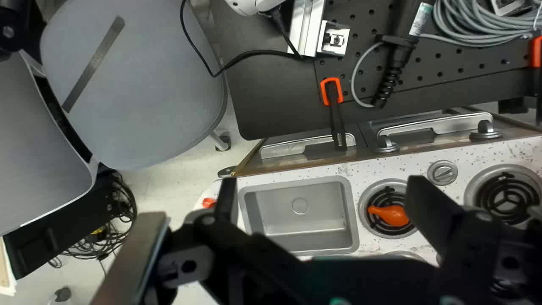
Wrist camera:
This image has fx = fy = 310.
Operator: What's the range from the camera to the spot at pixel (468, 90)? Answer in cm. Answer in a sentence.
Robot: Looking through the camera, the spot at pixel (468, 90) is about 42.3 cm away.
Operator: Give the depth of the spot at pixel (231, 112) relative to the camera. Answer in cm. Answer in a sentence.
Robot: The distance between the lens and the spot at pixel (231, 112) is 125.1 cm.
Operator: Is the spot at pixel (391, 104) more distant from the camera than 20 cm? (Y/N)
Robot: Y
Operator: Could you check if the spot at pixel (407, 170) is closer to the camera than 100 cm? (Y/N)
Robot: Y
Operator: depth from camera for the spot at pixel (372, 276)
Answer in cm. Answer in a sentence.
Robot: The spot at pixel (372, 276) has a depth from the camera of 8.9 cm.
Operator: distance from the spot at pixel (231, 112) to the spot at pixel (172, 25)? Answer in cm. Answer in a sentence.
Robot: Taking depth into account, the spot at pixel (231, 112) and the spot at pixel (172, 25) are 54.1 cm apart.
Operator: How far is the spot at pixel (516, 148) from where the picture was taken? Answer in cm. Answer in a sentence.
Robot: The distance between the lens and the spot at pixel (516, 148) is 57.3 cm.
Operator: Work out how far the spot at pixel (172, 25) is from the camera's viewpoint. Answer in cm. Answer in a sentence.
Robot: Measured from the camera, the spot at pixel (172, 25) is 73.4 cm away.
